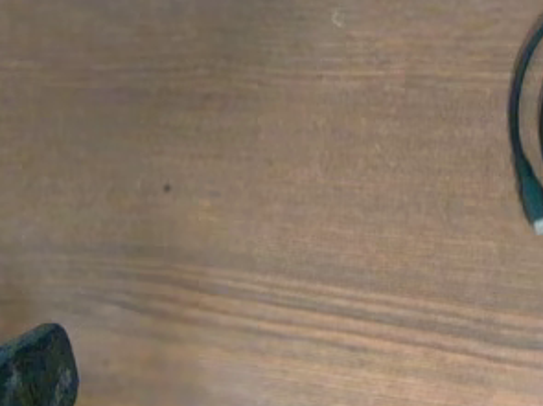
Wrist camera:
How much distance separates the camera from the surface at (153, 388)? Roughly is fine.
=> 43 cm
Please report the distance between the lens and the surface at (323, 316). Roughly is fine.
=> 39 cm
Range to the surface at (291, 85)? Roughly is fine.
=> 43 cm
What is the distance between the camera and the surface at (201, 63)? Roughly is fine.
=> 46 cm
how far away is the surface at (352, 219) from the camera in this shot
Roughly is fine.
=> 39 cm
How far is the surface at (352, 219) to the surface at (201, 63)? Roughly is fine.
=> 17 cm
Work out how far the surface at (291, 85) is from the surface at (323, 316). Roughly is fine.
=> 16 cm
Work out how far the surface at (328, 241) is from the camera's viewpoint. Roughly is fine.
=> 40 cm
